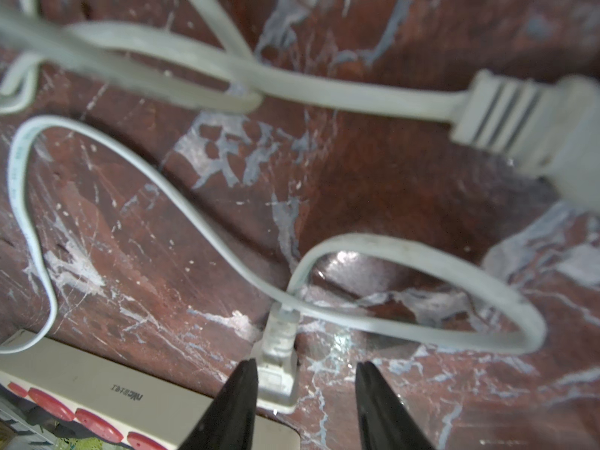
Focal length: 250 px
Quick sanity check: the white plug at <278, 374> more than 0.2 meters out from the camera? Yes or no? no
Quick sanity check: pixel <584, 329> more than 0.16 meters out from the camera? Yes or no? no
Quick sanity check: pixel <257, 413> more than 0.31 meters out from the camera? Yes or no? no
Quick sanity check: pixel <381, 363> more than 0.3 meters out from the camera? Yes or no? no
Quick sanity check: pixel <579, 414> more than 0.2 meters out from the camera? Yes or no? no
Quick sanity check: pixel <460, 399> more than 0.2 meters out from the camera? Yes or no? no
